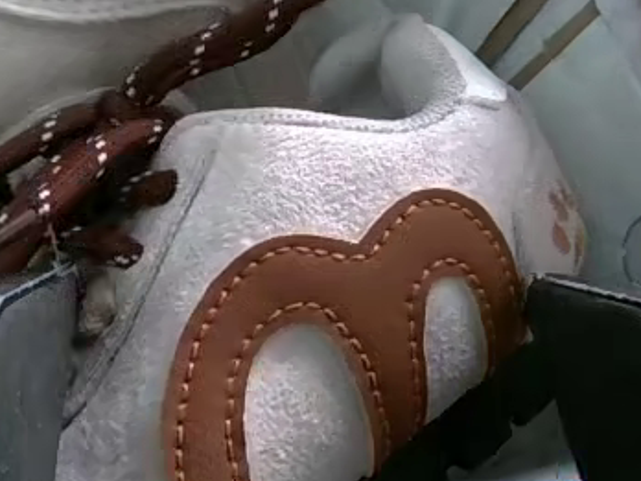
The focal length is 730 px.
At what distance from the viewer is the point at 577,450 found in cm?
9.1

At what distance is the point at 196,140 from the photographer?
10.9 cm

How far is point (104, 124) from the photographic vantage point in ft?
0.388

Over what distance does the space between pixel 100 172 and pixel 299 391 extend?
0.138 feet

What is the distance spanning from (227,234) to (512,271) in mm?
46

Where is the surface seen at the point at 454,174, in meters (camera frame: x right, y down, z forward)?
(0.020, -0.010, 0.115)

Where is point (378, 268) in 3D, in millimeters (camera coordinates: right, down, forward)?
(8, 4, 105)

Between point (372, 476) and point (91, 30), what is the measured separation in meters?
0.083

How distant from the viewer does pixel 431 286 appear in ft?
0.354

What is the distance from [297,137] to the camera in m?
0.106

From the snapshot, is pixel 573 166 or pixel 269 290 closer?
pixel 269 290

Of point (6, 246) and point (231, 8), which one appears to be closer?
point (6, 246)

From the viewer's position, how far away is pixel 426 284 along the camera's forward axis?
0.352 feet

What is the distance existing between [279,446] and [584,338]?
0.133 ft

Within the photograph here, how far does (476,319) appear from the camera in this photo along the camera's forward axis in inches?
4.39

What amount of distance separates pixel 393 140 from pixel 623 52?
4.2 cm

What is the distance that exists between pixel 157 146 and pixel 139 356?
1.30 inches

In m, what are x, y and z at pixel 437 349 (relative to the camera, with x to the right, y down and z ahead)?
(0.017, 0.016, 0.109)

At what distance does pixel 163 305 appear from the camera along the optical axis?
9.9 cm

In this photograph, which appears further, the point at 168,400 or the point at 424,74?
the point at 424,74

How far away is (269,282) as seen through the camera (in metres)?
0.099
